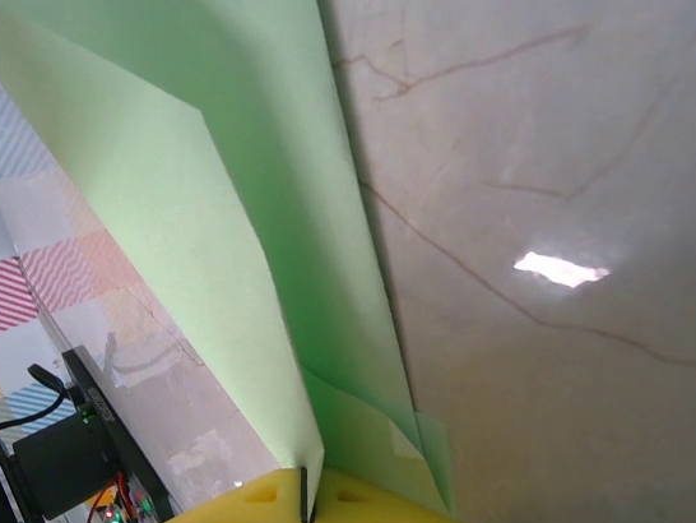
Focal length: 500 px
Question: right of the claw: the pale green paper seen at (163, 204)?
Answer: No

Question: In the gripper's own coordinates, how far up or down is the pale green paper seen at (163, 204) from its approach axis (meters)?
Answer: 0.050m up

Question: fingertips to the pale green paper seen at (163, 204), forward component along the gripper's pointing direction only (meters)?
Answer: ~0.018m

